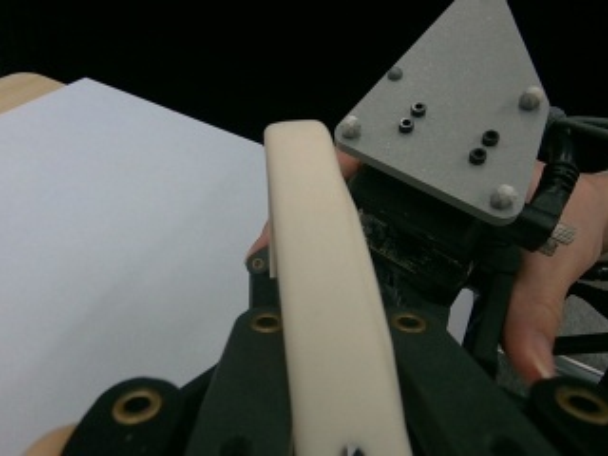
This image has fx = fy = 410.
Depth estimate for pixel 523,219, please.
12 cm.
At what distance from the camera does pixel 179,314 appear?
29 cm.
Guess how far pixel 111,342 is from the lens.
26 cm.
